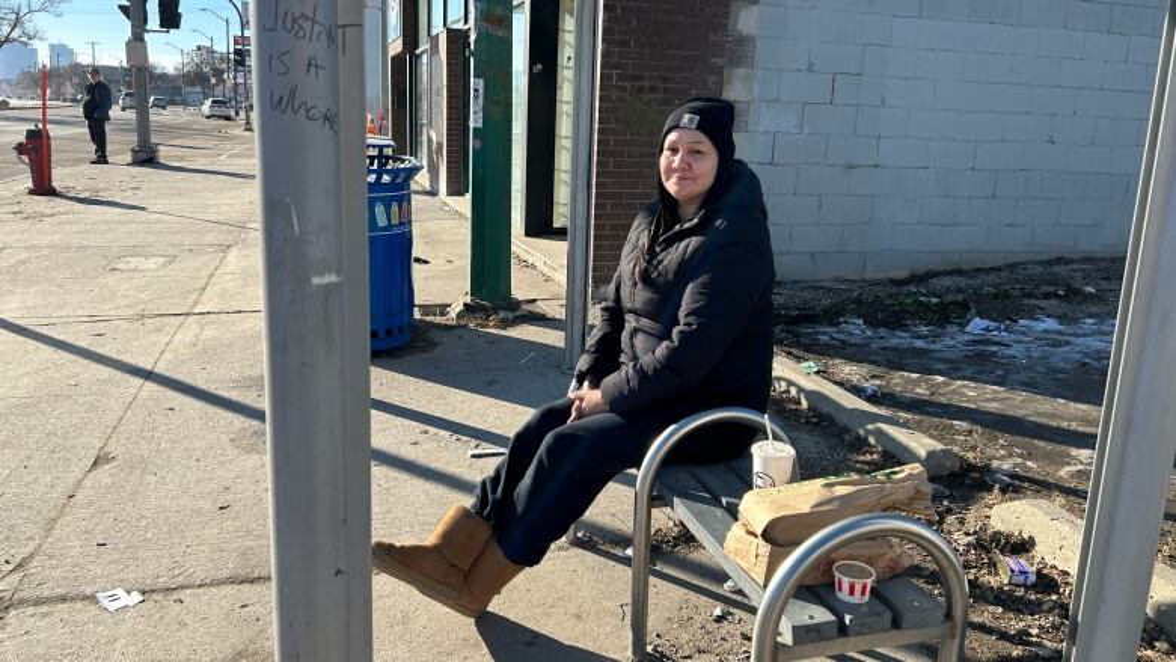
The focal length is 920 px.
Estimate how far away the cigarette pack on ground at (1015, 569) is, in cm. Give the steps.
Edge pixels: (997, 570), (1035, 570)
Actual size ≈ 14.0 cm
Size in pixels = 1035 - 997 = 38 px
Distance = focal length * actual size / size in pixels = 920 * 14.0 / 38 = 338.9 cm
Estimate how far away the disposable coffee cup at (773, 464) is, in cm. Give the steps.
Edge pixels: (773, 440), (773, 487)
Actual size ≈ 13.5 cm
Size in pixels = 487 - 440 = 47 px
Distance = focal length * actual size / size in pixels = 920 * 13.5 / 47 = 264.3 cm
